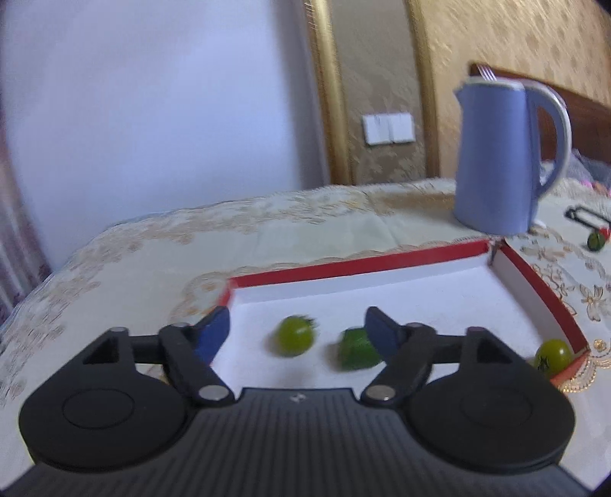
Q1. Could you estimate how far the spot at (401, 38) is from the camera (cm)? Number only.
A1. 69.8

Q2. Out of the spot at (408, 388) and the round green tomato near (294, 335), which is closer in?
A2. spot at (408, 388)

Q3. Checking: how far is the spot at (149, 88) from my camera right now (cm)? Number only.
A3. 73.4

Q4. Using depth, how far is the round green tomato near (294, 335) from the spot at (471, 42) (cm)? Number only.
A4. 121.9

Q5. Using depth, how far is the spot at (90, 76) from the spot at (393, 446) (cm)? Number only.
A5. 113.4

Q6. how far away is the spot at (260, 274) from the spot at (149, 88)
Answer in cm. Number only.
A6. 81.4

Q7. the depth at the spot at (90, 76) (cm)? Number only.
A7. 65.8

